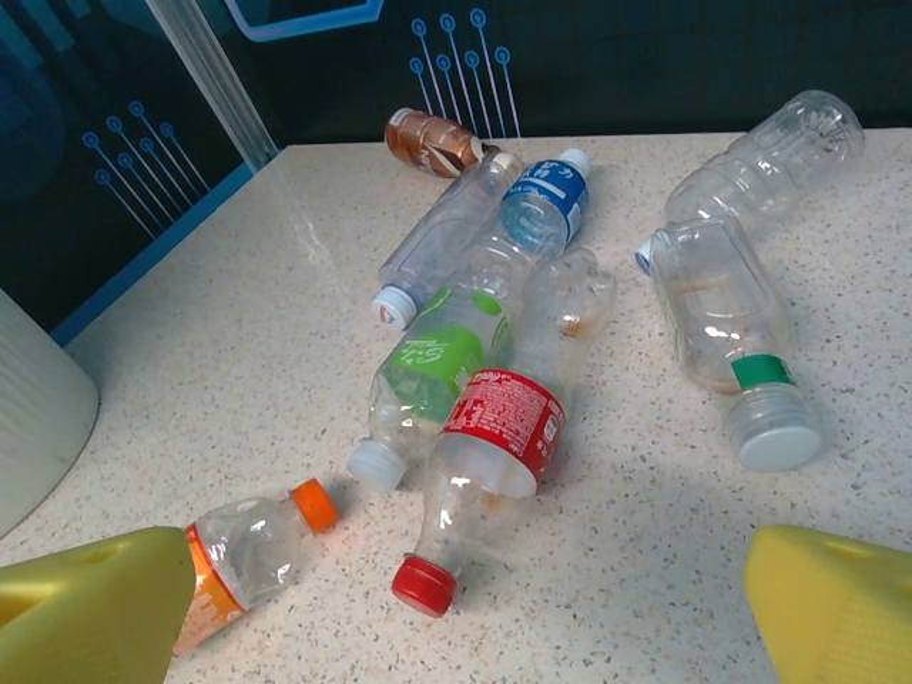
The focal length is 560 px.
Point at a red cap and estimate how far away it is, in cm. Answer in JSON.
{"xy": [422, 584], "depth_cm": 26.3}
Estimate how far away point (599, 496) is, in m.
0.313
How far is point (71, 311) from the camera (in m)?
0.670
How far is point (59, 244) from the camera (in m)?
0.649
